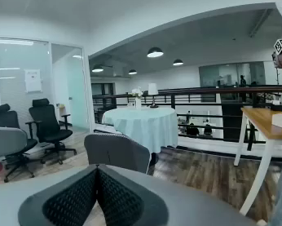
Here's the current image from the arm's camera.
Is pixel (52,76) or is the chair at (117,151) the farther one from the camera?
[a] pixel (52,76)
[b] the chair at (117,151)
[a]

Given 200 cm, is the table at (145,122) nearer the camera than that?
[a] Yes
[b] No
[a]

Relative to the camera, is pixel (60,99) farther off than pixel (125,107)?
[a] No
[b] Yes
[b]

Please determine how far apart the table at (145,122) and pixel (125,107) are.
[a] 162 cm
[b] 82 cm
[b]

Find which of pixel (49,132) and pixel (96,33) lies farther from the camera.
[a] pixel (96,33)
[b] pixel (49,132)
[a]

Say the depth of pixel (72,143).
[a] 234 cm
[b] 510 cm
[a]

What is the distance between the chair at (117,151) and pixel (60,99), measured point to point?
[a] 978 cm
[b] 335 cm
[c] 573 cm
[b]

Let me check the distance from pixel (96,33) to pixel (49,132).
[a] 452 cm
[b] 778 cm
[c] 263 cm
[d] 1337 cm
[c]

